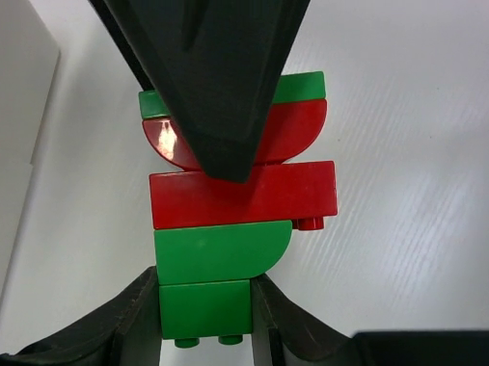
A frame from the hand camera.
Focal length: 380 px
Compared to the red lego at x=294, y=123, which way vertically is the green lego at x=198, y=309 in the image, down or up?
Answer: Down
Which way must the red lego at x=294, y=123 move to reach the green lego at x=198, y=309, left or right?
Answer: Left
Looking at this image, is the green lego at x=198, y=309 too wide for a gripper whose fingers open to 4cm?
Answer: No
